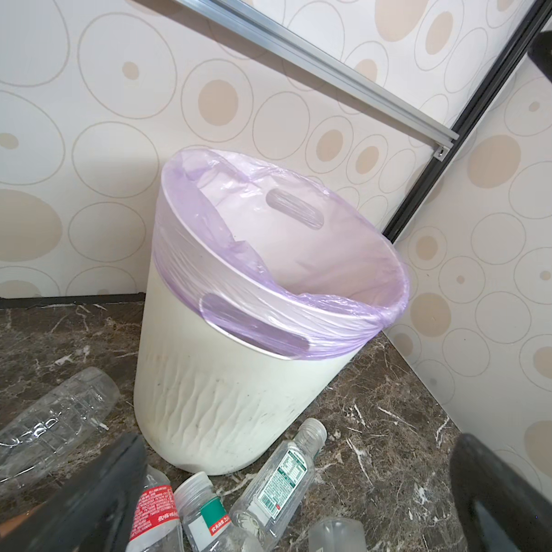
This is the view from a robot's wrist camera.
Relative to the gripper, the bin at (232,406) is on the left.
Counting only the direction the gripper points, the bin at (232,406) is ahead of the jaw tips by 14.6 centimeters.
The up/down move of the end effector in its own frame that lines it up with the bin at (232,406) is 14.3 centimeters down.
